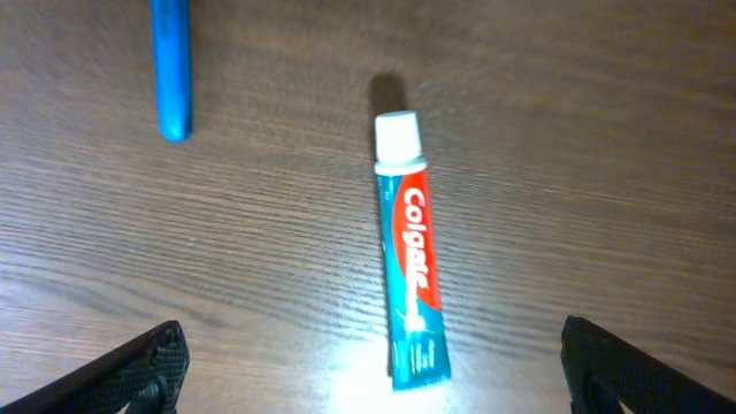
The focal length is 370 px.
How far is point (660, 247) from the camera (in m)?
0.193
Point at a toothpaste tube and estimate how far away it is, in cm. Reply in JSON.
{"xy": [420, 361], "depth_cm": 18.5}
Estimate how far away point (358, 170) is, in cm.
17.0
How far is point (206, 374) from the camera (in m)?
0.195
